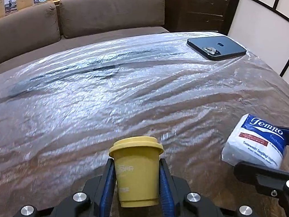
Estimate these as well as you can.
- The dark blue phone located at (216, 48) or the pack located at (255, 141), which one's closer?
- the pack
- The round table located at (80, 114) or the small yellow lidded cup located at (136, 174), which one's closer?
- the small yellow lidded cup
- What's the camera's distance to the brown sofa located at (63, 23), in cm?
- 110.1 cm
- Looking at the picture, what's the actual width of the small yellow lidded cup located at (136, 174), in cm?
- 2.7 cm
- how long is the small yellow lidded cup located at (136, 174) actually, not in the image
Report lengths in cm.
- 4.3 cm
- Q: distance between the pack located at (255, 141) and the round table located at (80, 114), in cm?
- 15.5 cm
